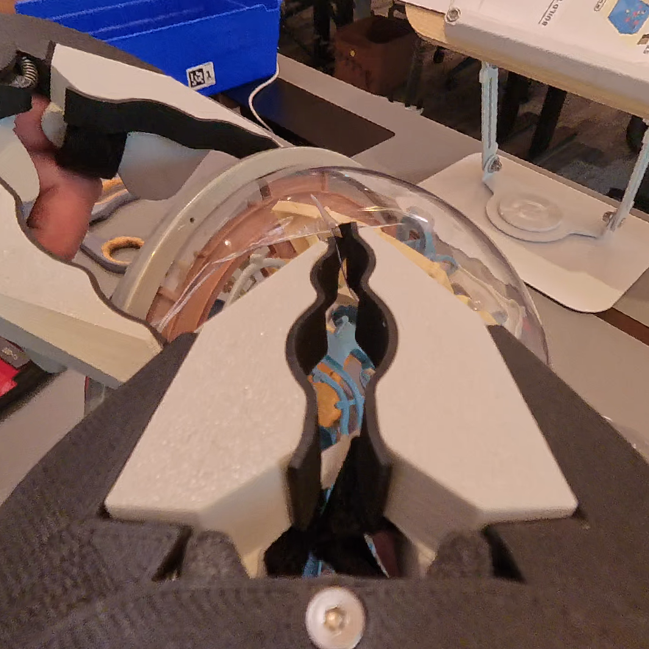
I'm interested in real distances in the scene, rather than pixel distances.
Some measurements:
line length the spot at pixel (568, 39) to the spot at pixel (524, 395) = 36.9 centimetres
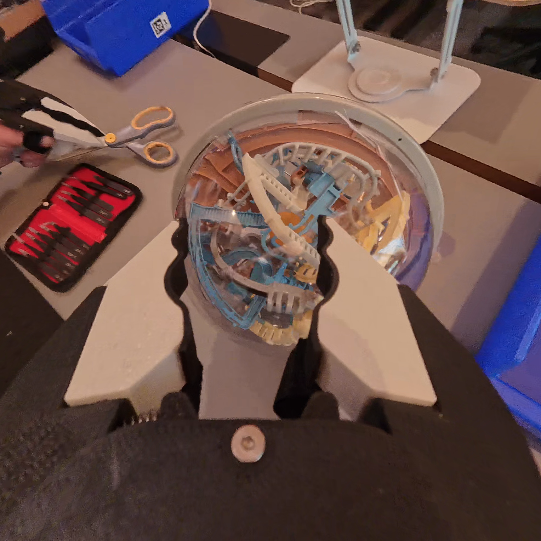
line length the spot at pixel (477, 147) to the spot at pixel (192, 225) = 37.6 centimetres
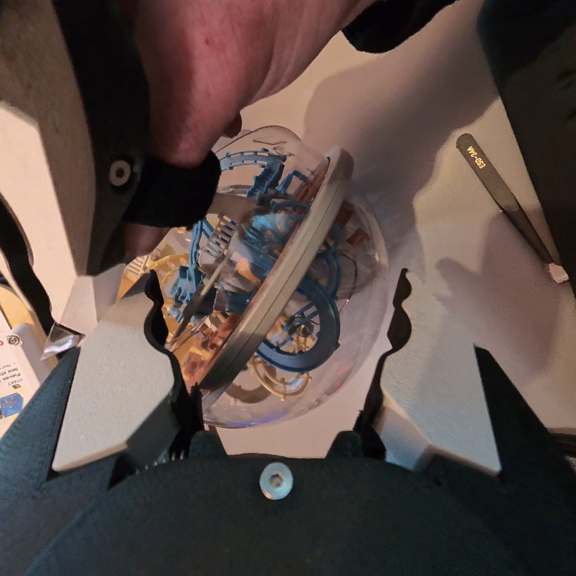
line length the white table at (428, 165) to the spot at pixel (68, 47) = 23.1 centimetres
